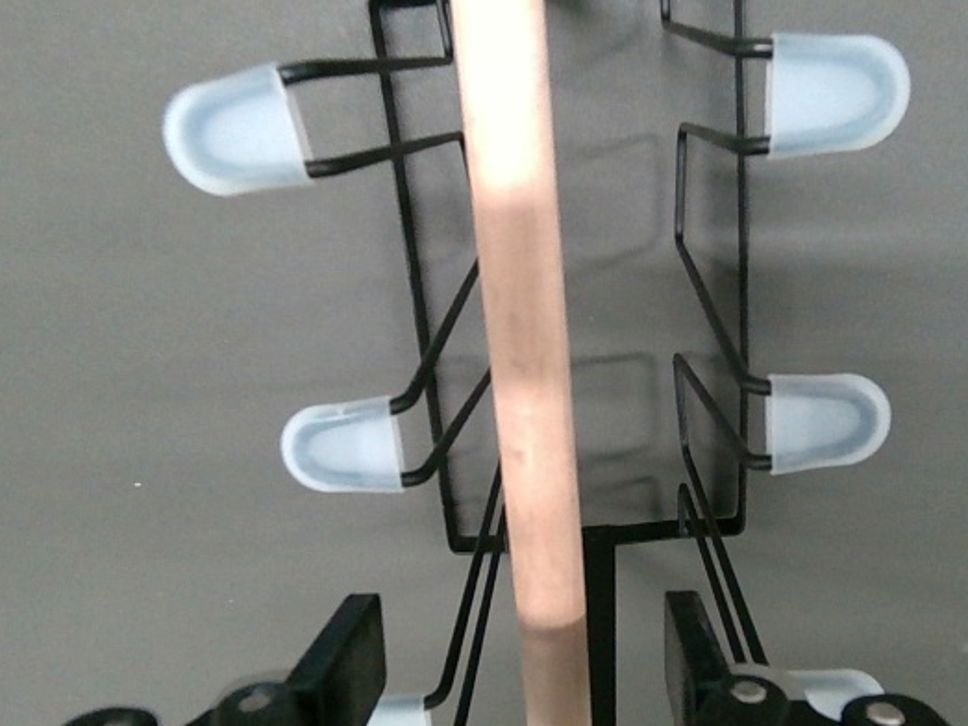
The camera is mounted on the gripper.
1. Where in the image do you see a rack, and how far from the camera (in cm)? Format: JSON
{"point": [702, 267], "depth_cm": 29.1}
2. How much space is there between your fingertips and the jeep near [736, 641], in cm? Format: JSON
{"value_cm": null}
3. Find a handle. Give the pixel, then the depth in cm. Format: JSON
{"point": [533, 399], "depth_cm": 11.8}
